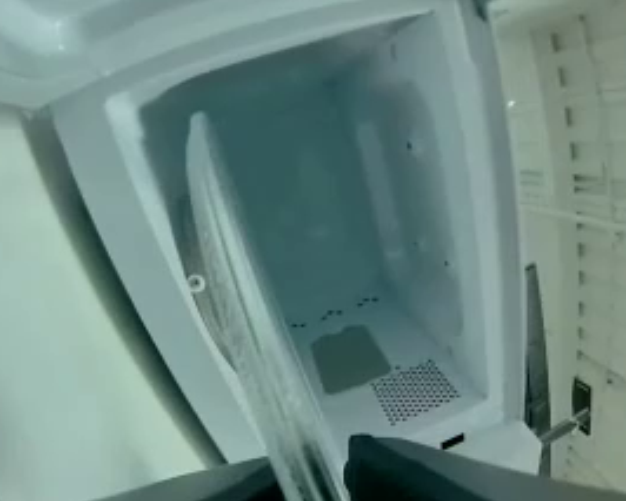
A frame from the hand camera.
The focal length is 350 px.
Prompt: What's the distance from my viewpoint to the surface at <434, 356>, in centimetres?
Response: 33.2 cm

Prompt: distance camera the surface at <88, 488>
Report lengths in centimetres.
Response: 12.1 cm

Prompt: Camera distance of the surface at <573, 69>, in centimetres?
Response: 178.2 cm

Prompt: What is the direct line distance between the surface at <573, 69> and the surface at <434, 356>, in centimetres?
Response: 241.8 cm

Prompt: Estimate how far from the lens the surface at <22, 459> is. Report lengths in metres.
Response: 0.095 m

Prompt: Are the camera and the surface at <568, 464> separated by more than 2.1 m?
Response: yep

